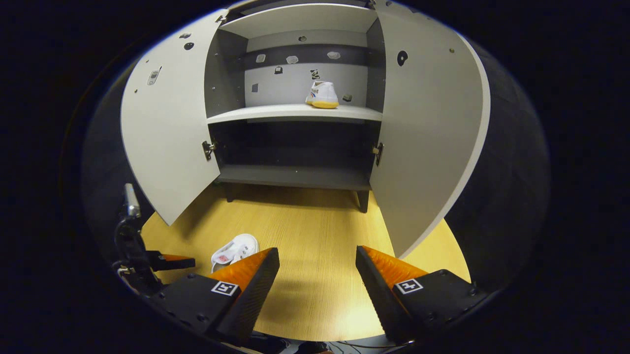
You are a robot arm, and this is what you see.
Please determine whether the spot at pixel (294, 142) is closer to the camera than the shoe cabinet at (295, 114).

no

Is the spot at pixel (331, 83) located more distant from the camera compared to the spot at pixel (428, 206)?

yes

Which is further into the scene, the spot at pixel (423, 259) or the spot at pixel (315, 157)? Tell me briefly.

That's the spot at pixel (315, 157).

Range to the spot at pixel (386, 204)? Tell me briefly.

10.9 inches.

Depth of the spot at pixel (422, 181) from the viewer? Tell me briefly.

Depth: 6.5 inches.

